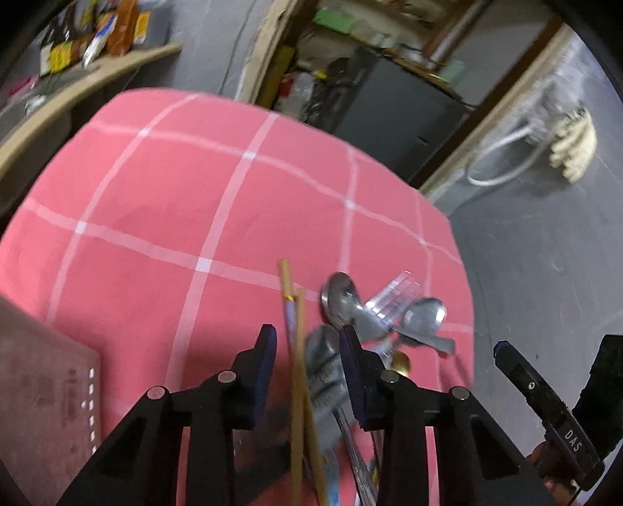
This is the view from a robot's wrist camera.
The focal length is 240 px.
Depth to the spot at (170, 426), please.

about 5.6 cm

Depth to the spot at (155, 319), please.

about 12.0 cm

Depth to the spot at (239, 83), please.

about 50.4 cm

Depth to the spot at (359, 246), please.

about 21.3 cm

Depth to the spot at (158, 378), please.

about 10.7 cm

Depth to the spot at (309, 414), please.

about 12.6 cm

